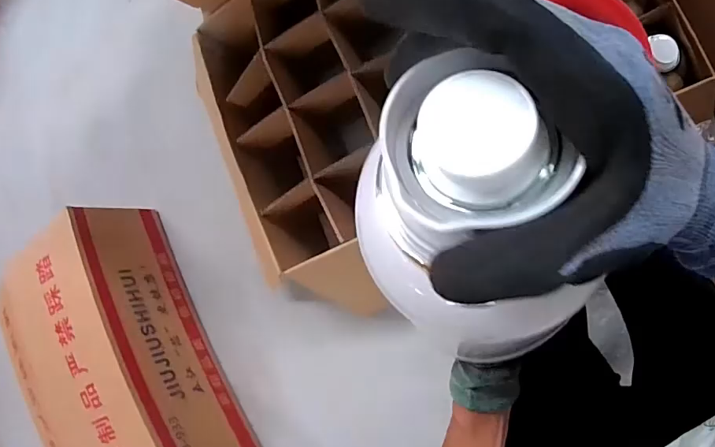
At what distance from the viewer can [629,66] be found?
0.12 meters

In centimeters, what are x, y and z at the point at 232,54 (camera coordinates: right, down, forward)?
(-21.2, -28.3, 76.0)

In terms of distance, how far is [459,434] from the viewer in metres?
0.35

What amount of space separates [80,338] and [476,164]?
93.9 centimetres

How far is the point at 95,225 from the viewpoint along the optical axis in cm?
93.0

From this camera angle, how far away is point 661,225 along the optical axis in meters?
0.14

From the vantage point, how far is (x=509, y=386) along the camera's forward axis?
1.088ft

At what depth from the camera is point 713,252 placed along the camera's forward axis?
0.16 m

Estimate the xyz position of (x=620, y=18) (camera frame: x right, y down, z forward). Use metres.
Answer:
(0.310, -0.243, 0.474)

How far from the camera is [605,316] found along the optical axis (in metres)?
0.63

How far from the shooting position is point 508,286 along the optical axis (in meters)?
0.13

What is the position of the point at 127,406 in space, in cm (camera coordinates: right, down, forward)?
(-43.7, 34.4, 79.0)

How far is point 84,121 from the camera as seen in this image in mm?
1291
